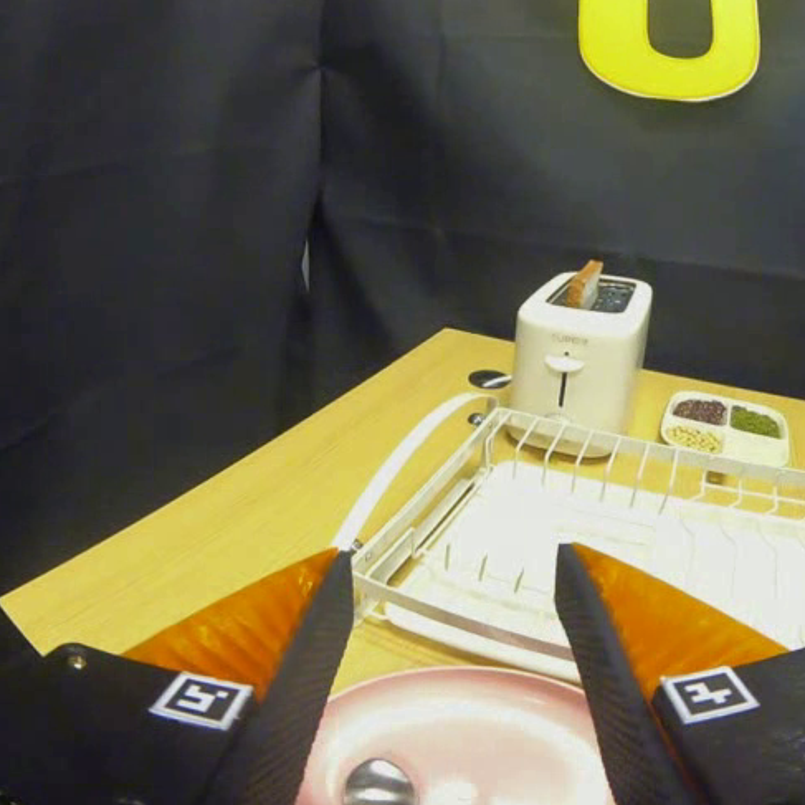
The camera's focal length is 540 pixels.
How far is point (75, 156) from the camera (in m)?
0.555
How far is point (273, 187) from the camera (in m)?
0.889
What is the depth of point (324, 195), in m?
1.004
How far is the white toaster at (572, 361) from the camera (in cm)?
54.0
